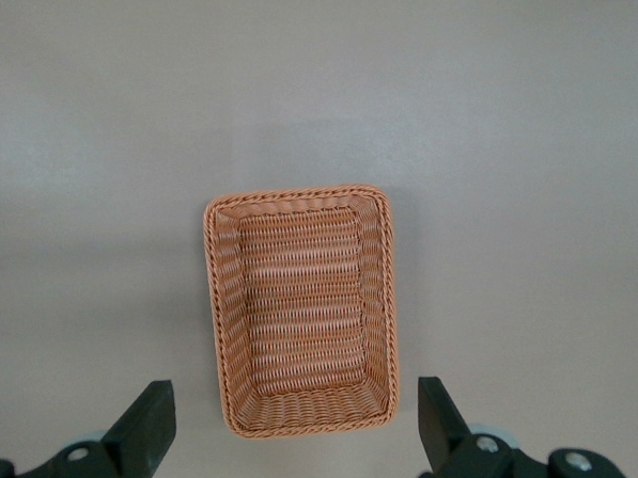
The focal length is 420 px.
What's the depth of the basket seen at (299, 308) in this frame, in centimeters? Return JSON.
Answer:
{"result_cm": 61.1}
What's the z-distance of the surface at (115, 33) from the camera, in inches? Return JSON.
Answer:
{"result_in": 22.1}
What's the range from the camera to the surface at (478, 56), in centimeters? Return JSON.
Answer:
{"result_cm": 57.7}
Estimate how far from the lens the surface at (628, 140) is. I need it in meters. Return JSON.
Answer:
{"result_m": 0.596}
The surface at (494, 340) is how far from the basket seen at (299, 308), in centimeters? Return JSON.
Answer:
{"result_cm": 30.3}
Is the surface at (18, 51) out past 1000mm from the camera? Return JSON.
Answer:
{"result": false}
